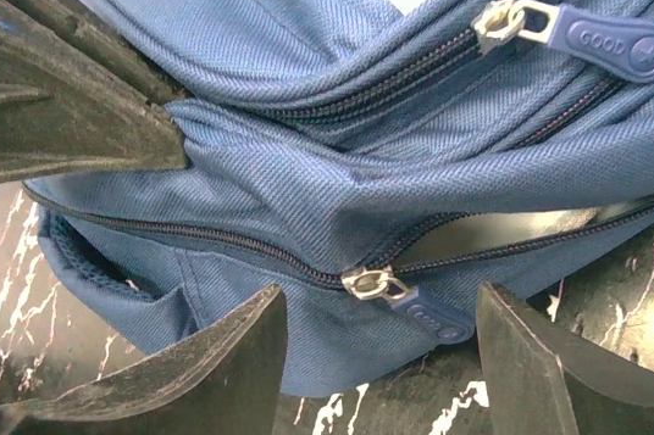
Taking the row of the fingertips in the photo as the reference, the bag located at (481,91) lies above it.
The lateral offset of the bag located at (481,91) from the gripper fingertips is 3.0 cm to the right.
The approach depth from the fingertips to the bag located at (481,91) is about 2.3 cm.
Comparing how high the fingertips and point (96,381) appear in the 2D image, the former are higher.
